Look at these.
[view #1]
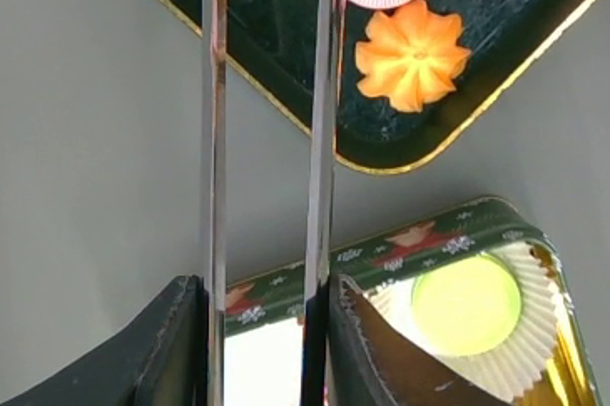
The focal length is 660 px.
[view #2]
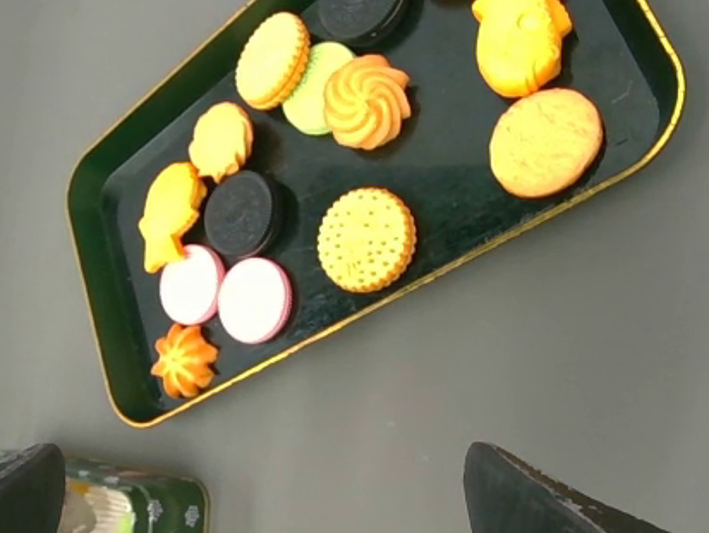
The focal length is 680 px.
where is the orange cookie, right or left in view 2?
Right.

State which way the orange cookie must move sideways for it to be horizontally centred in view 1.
Left.

